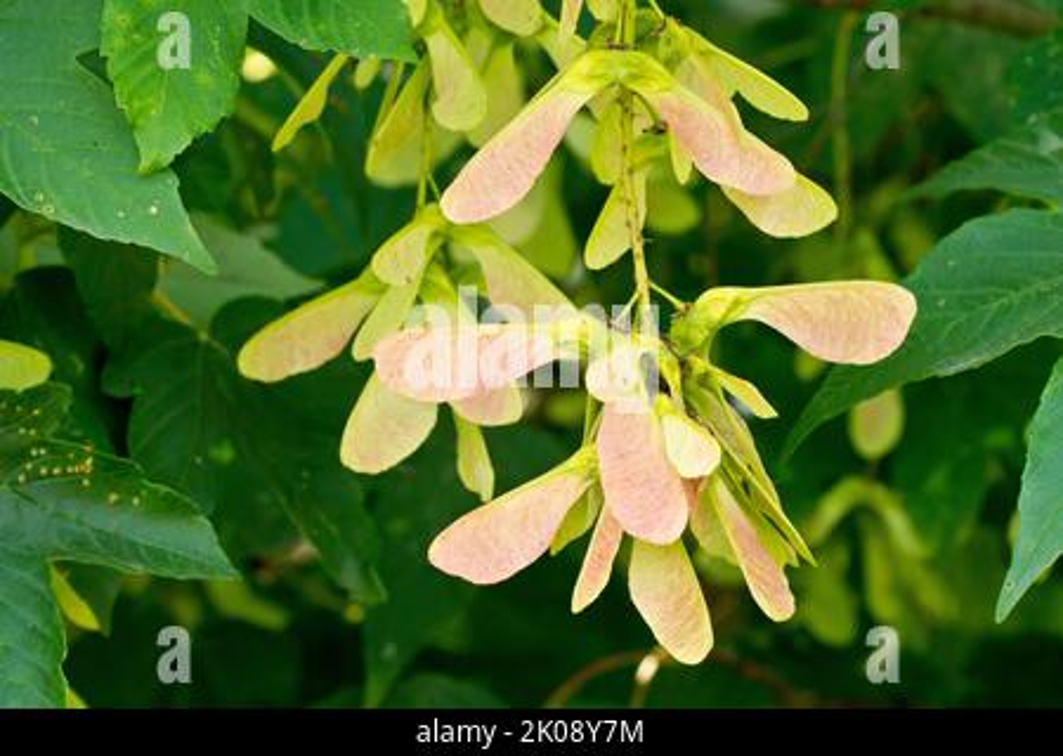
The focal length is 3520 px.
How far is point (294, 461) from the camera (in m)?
0.699
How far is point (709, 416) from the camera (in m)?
0.558
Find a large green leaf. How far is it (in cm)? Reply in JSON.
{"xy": [244, 452], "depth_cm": 70.6}
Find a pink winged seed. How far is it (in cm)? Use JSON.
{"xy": [839, 317], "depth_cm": 55.4}
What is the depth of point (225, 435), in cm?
70.5
